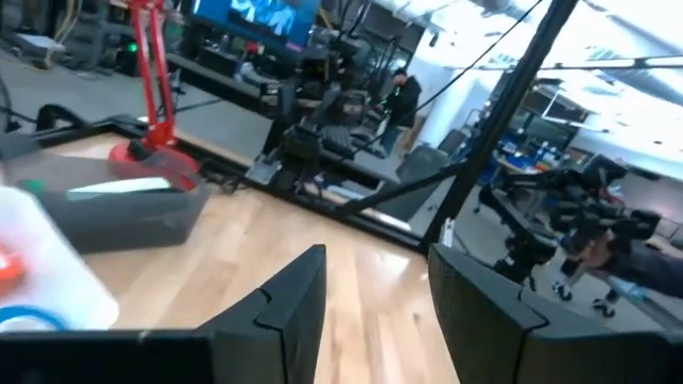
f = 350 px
Prompt: Say the move that gets the fingers lined up with the white bin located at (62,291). Answer in a sentence.
Response: Pointing the fingers straight at the white bin calls for a shift of 9.1 inches to the left and 4.2 inches down.

Prompt: Tool tip moves 3 inches along its heading. Still short of the white bin afterwards?
Response: Yes.

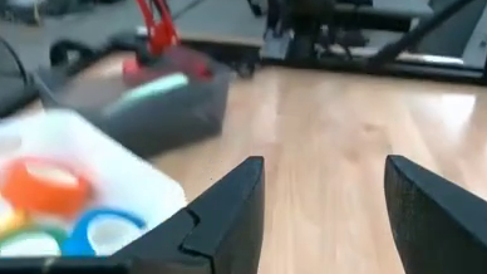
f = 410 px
Prompt: Say the move that gets the fingers lined up with the orange tape roll located at (47,189). Answer in a sentence.
Response: Pointing the fingers straight at the orange tape roll located at (47,189) calls for a shift of 7.9 inches to the left and 4.8 inches down.

Prompt: Tool tip moves 5.4 inches along its heading. Still short of the orange tape roll located at (47,189) afterwards?
Response: Yes.

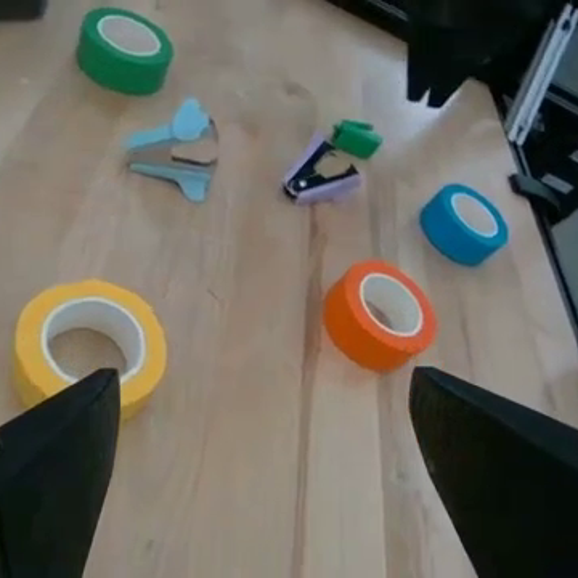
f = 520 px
Prompt: Say the move that gets the fingers lined up with the green tape located at (126,50). Answer in a sentence.
Response: Pointing the fingers straight at the green tape located at (126,50) calls for a shift of 2.7 inches to the left and 3.5 inches up.

Prompt: Tool tip moves 20 inches along its heading. Still short of the green tape located at (126,50) afterwards?
Response: No.

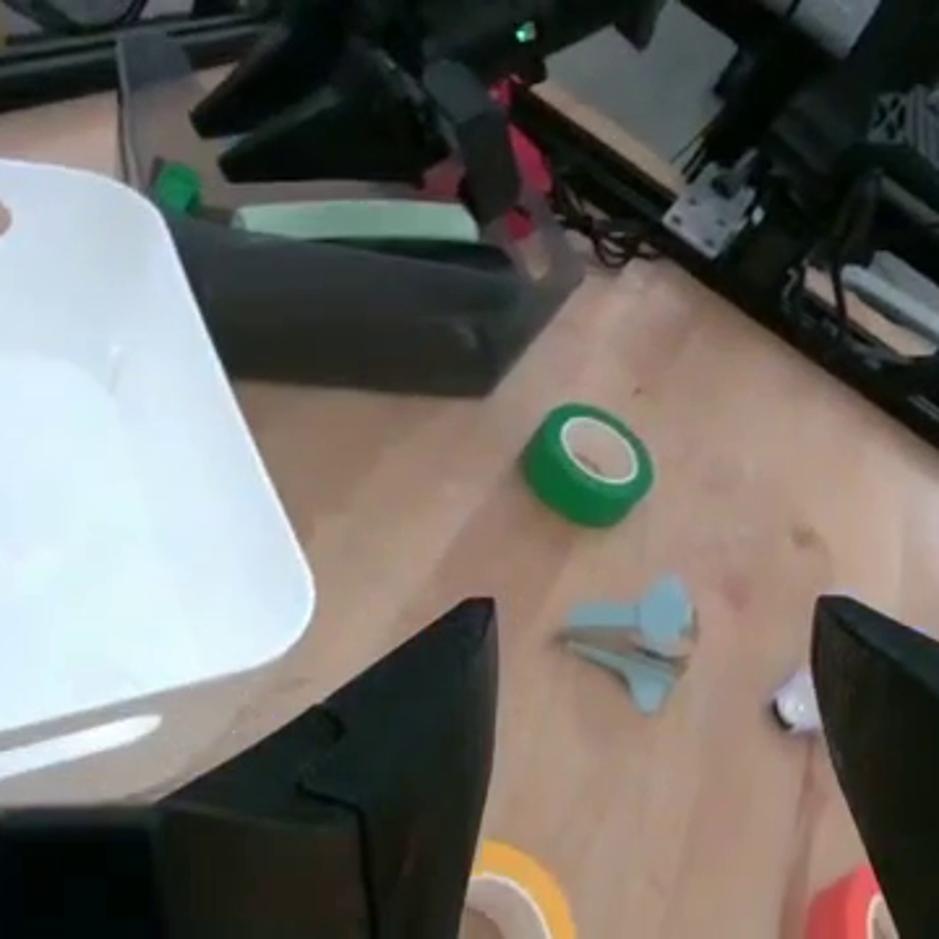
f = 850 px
Prompt: Say the move that gets the fingers lined up with the yellow tape located at (517,895). Answer in a sentence.
Response: Pointing the fingers straight at the yellow tape located at (517,895) calls for a shift of 1.1 inches to the left and 6.0 inches down.

Prompt: Tool tip moves 8 inches along its heading. Still short of the yellow tape located at (517,895) afterwards?
Response: No.

